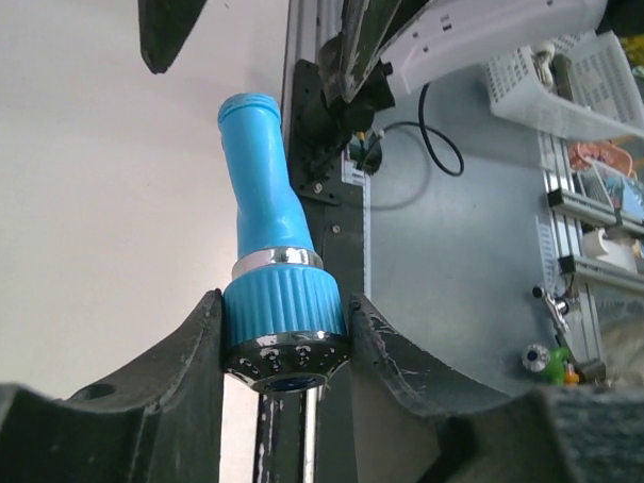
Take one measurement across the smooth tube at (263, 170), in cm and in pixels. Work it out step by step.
True span ≈ 4.8 cm
Endpoints: (252, 94), (275, 247)
Span in the image = √((275 − 252)² + (247 − 94)²) = 155 px
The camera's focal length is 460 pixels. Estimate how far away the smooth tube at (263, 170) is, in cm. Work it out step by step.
Depth = focal length × true span ÷ span in the image = 460 × 4.8 ÷ 155 = 14.2 cm
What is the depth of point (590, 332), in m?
0.73
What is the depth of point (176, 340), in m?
0.10
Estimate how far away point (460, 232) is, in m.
0.66
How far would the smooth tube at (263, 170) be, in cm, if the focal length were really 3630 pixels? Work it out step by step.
Depth = focal length × true span ÷ span in the image = 3630 × 4.8 ÷ 155 = 112.4 cm
